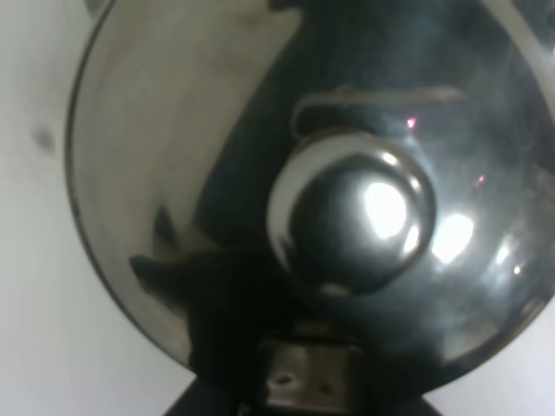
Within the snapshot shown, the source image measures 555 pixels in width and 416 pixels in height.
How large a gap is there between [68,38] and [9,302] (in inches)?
5.49

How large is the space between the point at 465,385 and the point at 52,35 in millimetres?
259

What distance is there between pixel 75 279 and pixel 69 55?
0.365 feet

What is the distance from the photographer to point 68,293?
274 millimetres

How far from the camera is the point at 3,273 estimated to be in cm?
27.8

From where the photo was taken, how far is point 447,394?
0.25 m

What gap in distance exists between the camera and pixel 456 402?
25.4 cm

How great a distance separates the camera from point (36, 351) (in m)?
0.28

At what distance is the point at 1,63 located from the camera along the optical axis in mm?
261

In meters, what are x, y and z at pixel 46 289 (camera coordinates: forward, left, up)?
(0.276, 0.122, -0.040)

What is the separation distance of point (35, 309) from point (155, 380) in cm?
7.3

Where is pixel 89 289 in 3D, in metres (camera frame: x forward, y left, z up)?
(0.272, 0.099, -0.040)

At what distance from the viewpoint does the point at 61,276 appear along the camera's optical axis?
0.27 meters

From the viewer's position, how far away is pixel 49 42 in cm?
25.6
